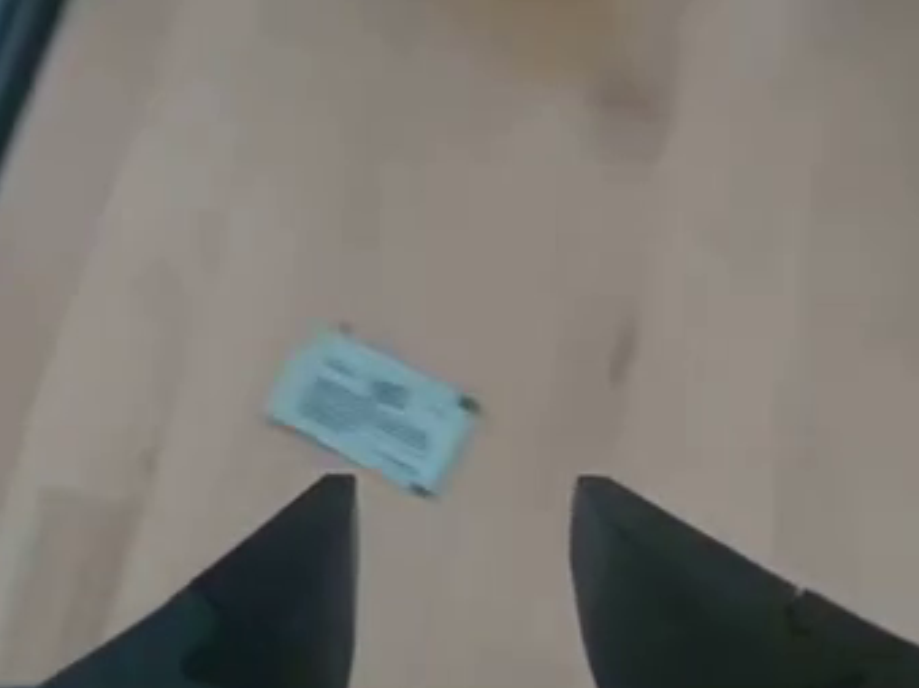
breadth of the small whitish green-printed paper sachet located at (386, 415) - 3.3 centimetres
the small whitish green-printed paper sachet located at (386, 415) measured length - 6.2 centimetres
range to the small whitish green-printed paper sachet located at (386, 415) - 27.3 centimetres
